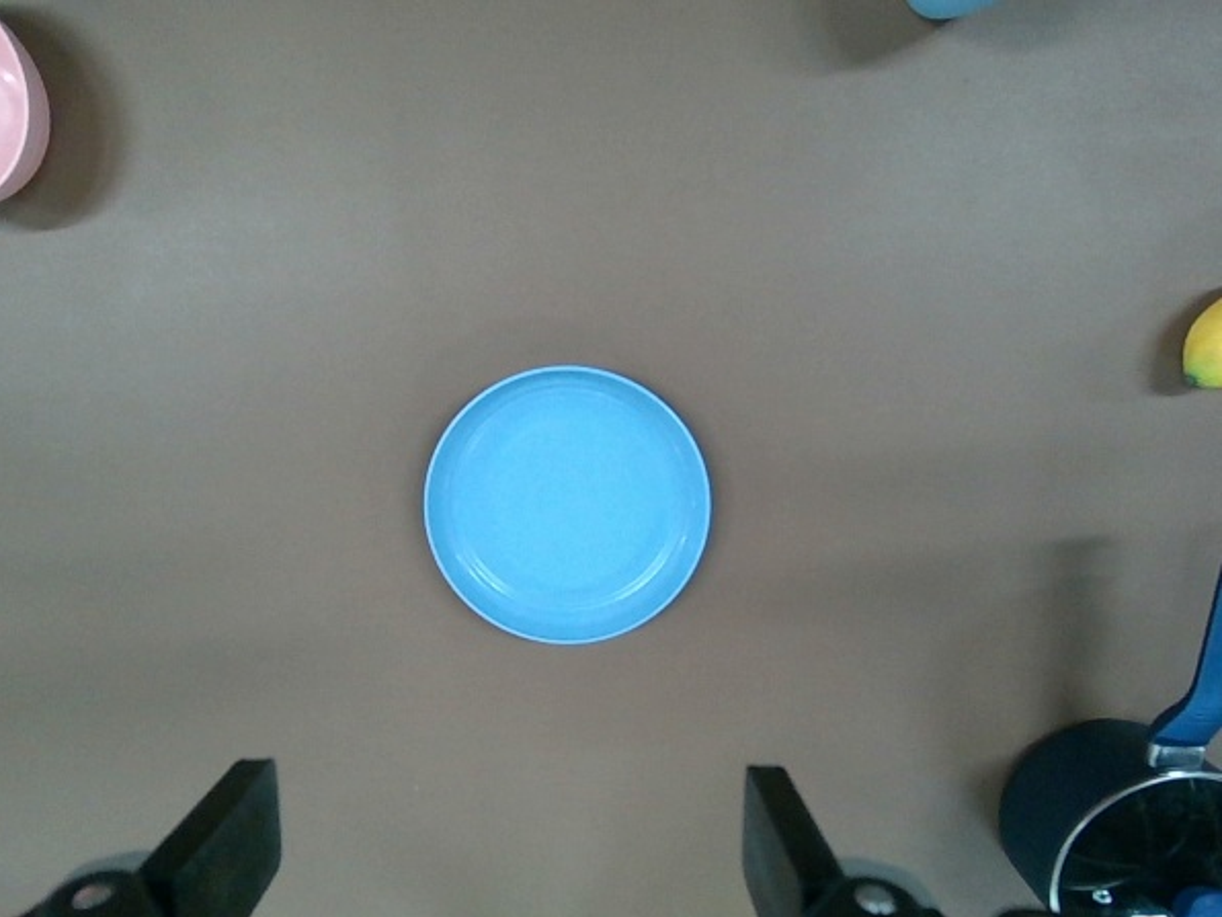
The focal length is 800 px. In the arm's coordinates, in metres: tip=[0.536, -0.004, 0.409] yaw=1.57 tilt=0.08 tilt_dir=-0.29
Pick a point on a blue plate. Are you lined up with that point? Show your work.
Blue plate: at (568, 493)
Going straight down, the gripper lands at: (563, 468)
Error right in the image ≈ 0.004 m
Error up in the image ≈ -0.018 m
Image right, in the arm's axes = (cos(yaw), sin(yaw)) = (cos(1.57), sin(1.57)) = (0.001, 1.000)
Image up, in the arm's axes = (-sin(yaw), cos(yaw)) = (-1.000, 0.001)
Move = error right * image right + error up * image up = 0.004 * (0.001, 1.000) + (-0.018) * (-1.000, 0.001) = (0.018, 0.004) m
New position = tip + move = (0.536, -0.004) + (0.018, 0.004) = (0.554, 0.000) m
Length of the move = sqrt(0.018^2 + 0.004^2) = 0.018 m
Lined up (within 0.02 m)? 0.018 < 0.02, so yes
